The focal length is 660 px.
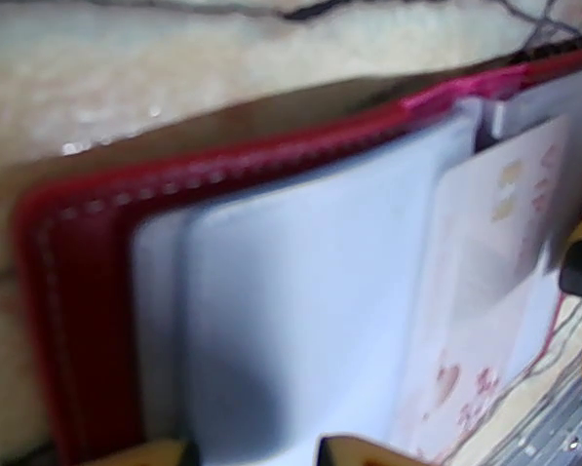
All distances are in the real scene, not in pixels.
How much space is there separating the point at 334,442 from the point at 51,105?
0.059m

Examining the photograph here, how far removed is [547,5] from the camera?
126 mm

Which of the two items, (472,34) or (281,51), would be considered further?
(472,34)

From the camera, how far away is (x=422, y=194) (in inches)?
4.03

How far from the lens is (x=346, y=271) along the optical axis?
0.096m

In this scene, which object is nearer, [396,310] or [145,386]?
[145,386]

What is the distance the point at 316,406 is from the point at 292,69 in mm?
55

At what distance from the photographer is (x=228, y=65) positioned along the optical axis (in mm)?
77

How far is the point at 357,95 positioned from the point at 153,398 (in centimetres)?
5.2

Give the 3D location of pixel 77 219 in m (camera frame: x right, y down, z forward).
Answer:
(-0.023, -0.001, 0.067)

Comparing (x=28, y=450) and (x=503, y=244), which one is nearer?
(x=28, y=450)

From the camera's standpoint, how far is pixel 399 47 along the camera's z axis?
3.82 inches

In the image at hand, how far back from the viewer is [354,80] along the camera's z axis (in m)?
0.093

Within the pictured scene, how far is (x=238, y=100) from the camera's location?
80 millimetres

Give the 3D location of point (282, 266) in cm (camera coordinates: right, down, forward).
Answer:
(-0.1, 0.4, 8.5)

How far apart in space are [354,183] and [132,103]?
33 mm

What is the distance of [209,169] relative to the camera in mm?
75

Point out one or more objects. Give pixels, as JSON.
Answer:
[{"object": "clear sleeve", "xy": [292, 323]}]
